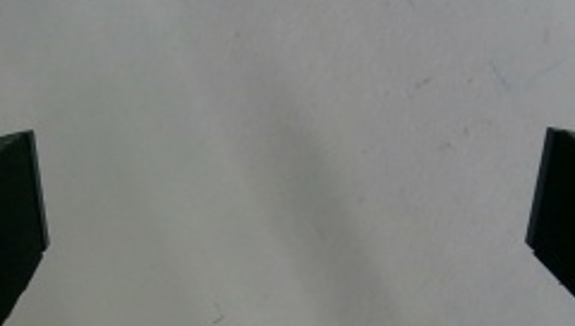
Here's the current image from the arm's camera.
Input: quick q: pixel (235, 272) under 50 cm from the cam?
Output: Yes
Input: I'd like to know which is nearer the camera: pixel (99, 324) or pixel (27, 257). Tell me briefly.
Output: That would be pixel (27, 257).
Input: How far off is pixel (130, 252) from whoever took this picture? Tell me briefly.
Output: I'd say 22.3 cm.
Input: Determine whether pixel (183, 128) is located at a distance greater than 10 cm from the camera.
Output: Yes
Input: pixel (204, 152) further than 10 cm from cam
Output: Yes
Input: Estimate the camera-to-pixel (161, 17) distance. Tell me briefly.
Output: Roughly 22.1 cm from the viewpoint.
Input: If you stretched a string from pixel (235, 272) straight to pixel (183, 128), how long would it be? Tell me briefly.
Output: The distance is about 6.5 cm.
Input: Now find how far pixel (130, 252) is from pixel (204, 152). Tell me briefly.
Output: Roughly 5.4 cm in a straight line.
